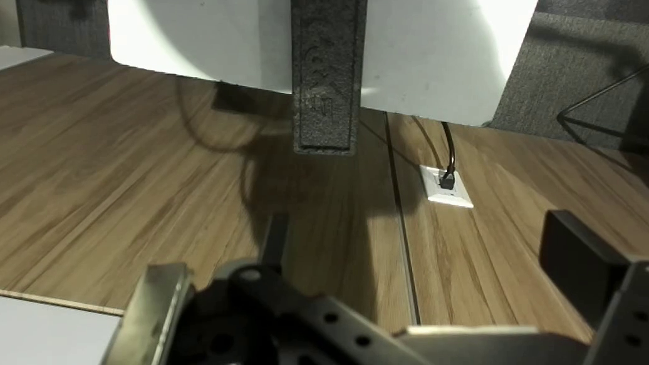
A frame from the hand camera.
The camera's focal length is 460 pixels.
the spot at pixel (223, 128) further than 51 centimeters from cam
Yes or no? Yes.
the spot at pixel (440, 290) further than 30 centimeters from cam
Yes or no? Yes.
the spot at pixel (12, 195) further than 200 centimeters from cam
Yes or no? No.
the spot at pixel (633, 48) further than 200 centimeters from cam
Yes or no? No.
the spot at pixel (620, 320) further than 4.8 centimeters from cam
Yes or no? Yes.
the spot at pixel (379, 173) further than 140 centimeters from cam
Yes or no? No.
